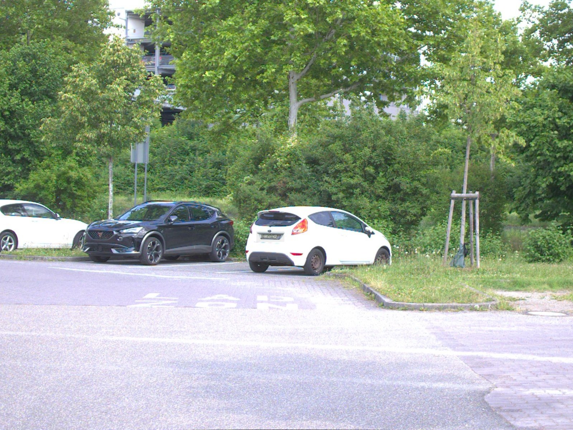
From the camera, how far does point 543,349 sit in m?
12.2

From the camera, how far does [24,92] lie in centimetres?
4273

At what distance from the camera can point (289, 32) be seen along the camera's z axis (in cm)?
4393

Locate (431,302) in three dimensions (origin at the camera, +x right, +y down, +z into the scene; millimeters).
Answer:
(1958, 1180, 16603)

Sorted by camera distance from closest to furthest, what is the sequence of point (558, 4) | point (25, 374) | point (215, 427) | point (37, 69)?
point (215, 427)
point (25, 374)
point (558, 4)
point (37, 69)

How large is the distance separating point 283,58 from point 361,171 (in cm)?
996

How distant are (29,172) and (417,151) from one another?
14804 millimetres

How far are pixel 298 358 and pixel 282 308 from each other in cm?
541

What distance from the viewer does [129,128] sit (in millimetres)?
31860

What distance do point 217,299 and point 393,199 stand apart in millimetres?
17827

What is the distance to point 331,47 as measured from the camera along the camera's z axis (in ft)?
147

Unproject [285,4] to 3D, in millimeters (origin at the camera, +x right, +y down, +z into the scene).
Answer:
(-45, -7647, 44847)

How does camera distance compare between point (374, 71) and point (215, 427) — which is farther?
point (374, 71)

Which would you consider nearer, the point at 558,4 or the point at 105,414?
the point at 105,414

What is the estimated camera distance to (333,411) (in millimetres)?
8453

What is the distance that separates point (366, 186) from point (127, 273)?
12.1m

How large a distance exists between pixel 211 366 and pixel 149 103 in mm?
21996

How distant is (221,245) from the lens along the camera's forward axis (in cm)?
3054

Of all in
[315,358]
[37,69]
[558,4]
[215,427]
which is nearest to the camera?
[215,427]

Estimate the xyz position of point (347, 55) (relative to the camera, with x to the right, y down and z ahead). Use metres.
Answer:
(2.33, -5.98, 46.39)

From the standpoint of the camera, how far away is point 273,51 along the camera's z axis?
44554mm

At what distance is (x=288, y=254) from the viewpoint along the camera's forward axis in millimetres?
25678

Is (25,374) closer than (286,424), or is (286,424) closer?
(286,424)
